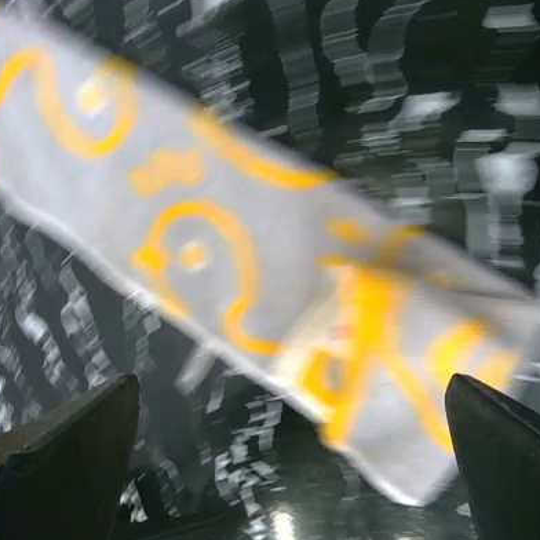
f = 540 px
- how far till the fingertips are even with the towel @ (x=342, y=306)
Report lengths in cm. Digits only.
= 10.7
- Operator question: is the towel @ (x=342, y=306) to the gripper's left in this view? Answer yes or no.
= no
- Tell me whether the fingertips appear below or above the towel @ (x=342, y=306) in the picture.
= below
